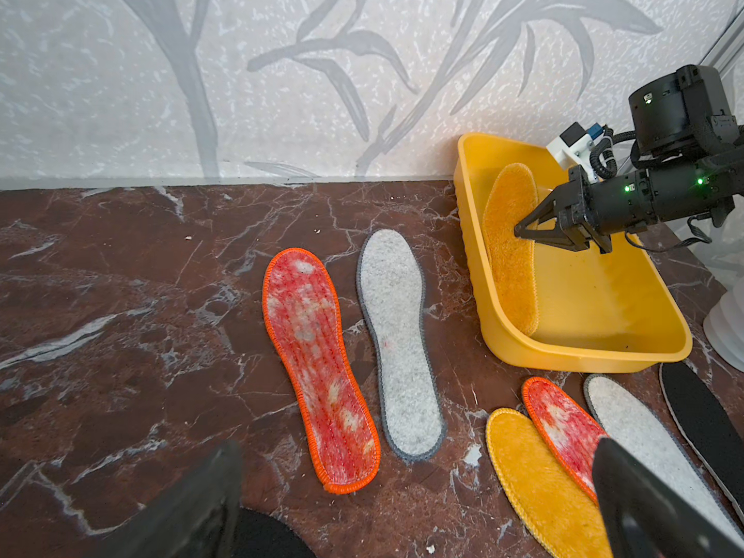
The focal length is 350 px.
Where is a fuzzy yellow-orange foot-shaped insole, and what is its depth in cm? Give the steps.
Pixel: (557, 510)
Opposite edges: (521, 518), (572, 479)
Span in pixels = √((572 - 521)² + (518 - 479)²) = 64 px
Real span ≈ 6.0 cm
Distance = focal length × real span / span in pixels = 350 × 6.0 / 64 = 32.8 cm
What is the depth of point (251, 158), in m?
0.471
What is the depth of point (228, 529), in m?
0.088
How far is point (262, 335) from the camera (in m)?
0.340
